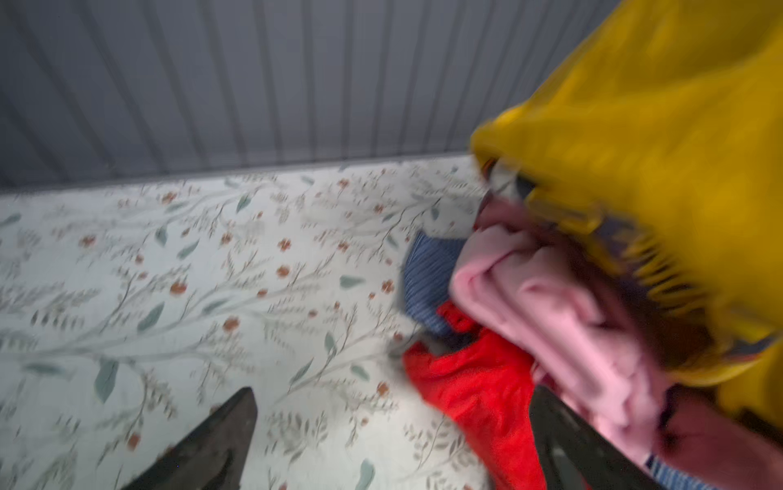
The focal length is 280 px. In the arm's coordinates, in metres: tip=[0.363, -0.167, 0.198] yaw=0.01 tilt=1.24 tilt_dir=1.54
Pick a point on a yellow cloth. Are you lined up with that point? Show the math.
Yellow cloth: pixel (648, 131)
Where the gripper would land if it went straight down: (359, 477)
Gap right in the image ≈ 0.094 m
Gap up in the image ≈ 0.074 m
Image right, in the arm's axes = (cos(yaw), sin(yaw)) = (cos(0.01), sin(0.01)) = (1.000, 0.010)
Image up, in the arm's axes = (-sin(yaw), cos(yaw)) = (-0.010, 1.000)
Move = gap right × image right + gap up × image up = 0.094 × (1.000, 0.010) + 0.074 × (-0.010, 1.000) = (0.093, 0.075) m
Goal = tip + move = (0.363, -0.167) + (0.093, 0.075) = (0.456, -0.092) m
Length of the move = √(0.093² + 0.075²) = 0.119 m
Lined up (within 0.02 m)? 0.119 ≥ 0.02, so no
